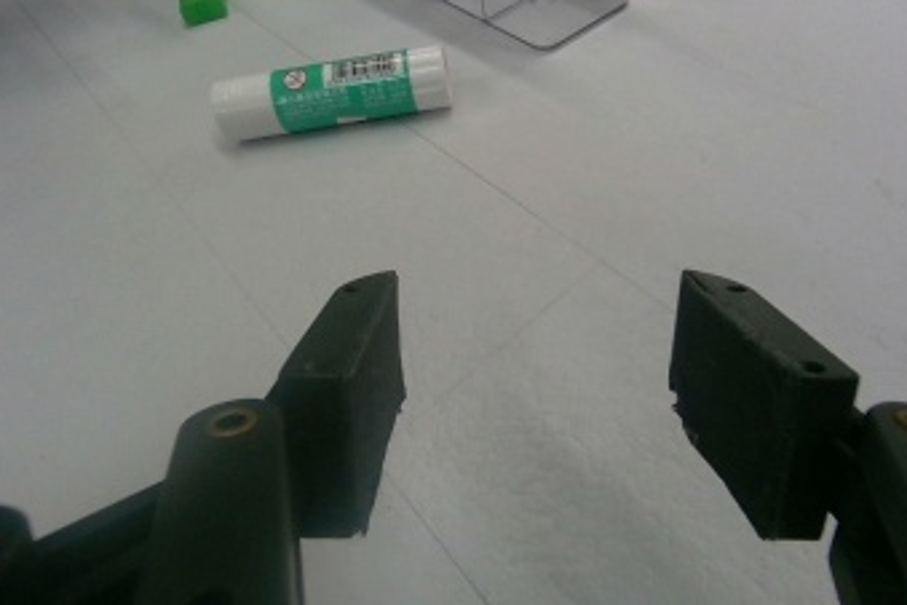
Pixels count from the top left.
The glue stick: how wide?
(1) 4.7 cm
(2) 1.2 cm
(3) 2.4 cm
3
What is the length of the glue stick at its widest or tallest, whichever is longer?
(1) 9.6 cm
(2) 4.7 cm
1
